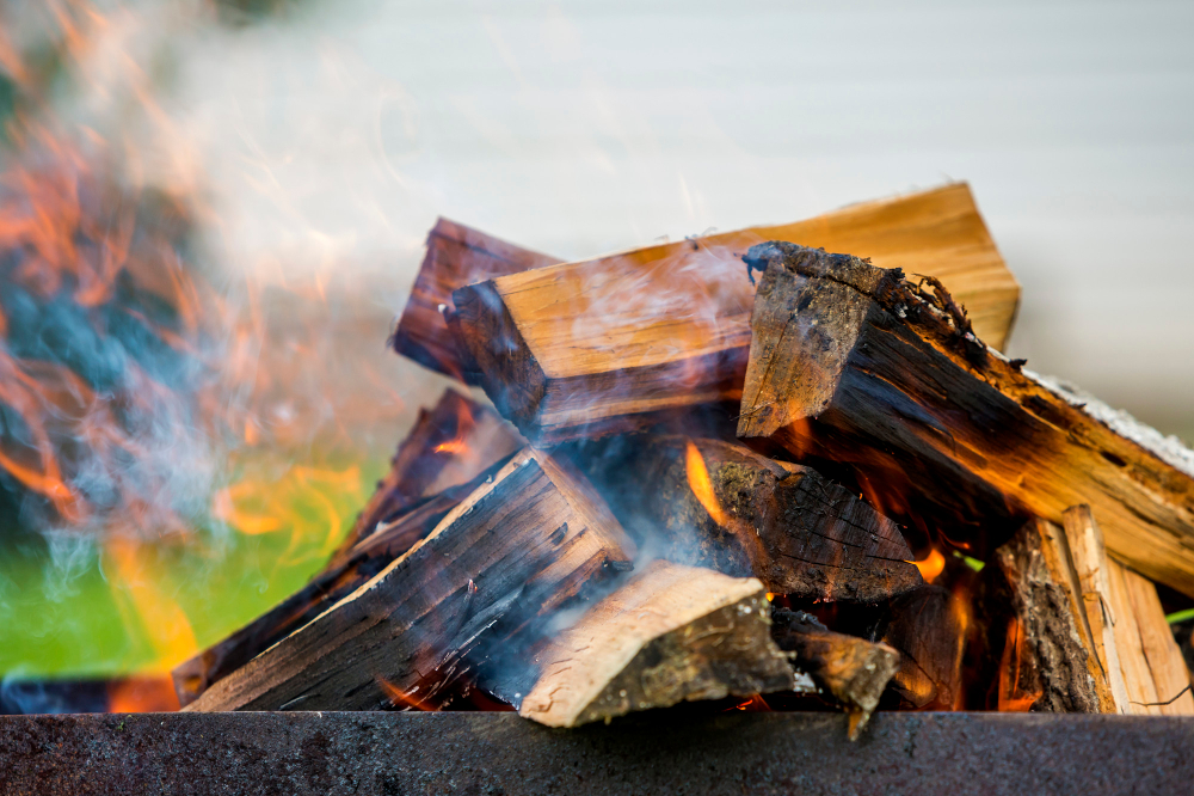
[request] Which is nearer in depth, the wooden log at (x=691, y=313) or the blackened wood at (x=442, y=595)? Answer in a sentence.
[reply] Between the blackened wood at (x=442, y=595) and the wooden log at (x=691, y=313), the nearer to the camera turns out to be the blackened wood.
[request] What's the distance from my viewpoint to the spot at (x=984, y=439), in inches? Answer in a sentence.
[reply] Relative to the camera, the spot at (x=984, y=439) sits at a depth of 14.7 inches.
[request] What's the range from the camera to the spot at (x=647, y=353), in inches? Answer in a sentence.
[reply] The distance between the lens and the spot at (x=647, y=353) is 15.4 inches.
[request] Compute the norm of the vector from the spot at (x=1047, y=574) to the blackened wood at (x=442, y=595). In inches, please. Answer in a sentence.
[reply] Taking depth into account, the spot at (x=1047, y=574) and the blackened wood at (x=442, y=595) are 11.7 inches apart.
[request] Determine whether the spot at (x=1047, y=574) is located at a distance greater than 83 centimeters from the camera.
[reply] no
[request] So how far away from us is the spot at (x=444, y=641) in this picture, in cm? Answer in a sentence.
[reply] The estimated depth of the spot at (x=444, y=641) from the camera is 35.4 centimeters.
